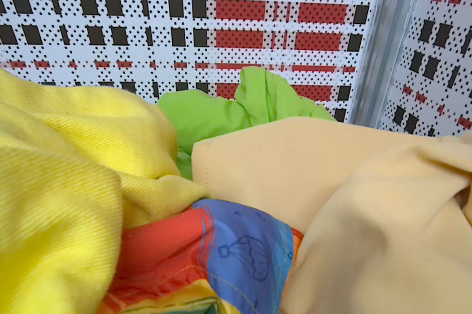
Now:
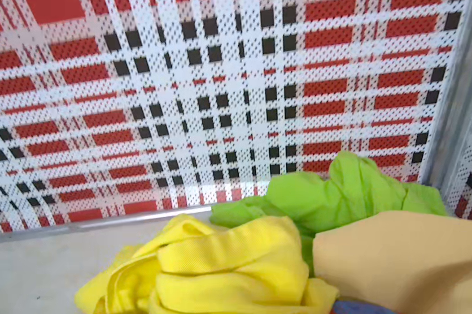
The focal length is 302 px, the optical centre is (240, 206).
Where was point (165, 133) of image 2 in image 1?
[37, 40]
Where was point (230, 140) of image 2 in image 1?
[127, 65]
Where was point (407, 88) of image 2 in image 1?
[329, 27]
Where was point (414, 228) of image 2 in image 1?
[320, 135]
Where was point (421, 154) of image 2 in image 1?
[342, 112]
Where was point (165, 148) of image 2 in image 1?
[38, 63]
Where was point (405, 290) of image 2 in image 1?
[305, 211]
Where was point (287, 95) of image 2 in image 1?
[196, 13]
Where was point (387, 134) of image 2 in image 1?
[309, 82]
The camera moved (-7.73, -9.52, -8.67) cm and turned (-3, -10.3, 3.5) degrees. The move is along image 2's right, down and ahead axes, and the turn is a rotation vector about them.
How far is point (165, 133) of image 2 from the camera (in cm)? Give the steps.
Match in image 1: (37, 40)
Lens distortion: small, but non-square pixels can throw off triangulation
Depth ≈ 51.6 cm
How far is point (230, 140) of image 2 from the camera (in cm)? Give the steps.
Match in image 1: (127, 65)
Lens distortion: small, but non-square pixels can throw off triangulation
Depth ≈ 52.9 cm
